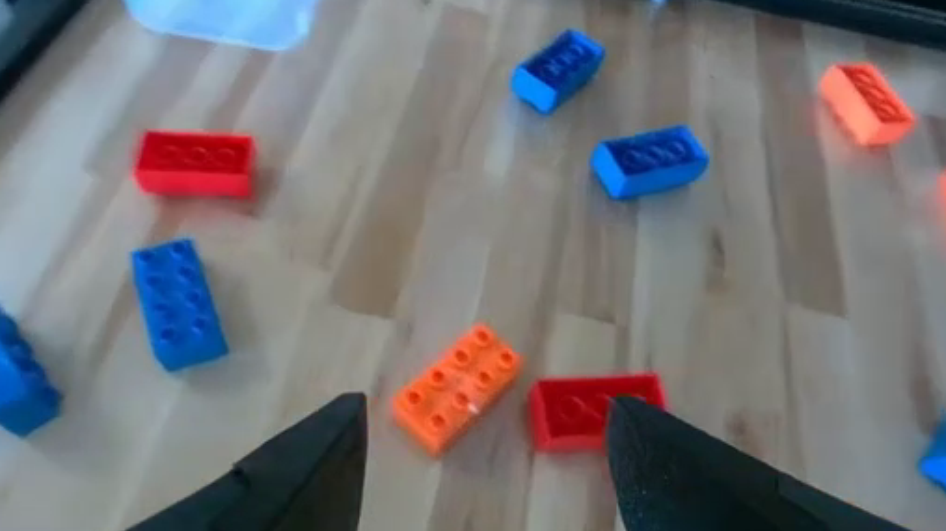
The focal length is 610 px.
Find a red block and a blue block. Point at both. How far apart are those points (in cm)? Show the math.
Red block: at (568, 399), depth ≈ 29.5 cm
Blue block: at (187, 336), depth ≈ 29.2 cm
Gap across the image ≈ 18.8 cm
Depth gap = 29.5 - 29.2 = 0.3 cm
Distance = sqrt(gap across the image^2 + depth gap^2) = sqrt(18.8^2 + 0.3^2) = 18.8 cm
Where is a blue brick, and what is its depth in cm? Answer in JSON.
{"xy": [552, 75], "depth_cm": 41.5}
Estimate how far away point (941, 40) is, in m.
0.50
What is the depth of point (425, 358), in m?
0.32
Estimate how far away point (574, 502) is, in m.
0.29
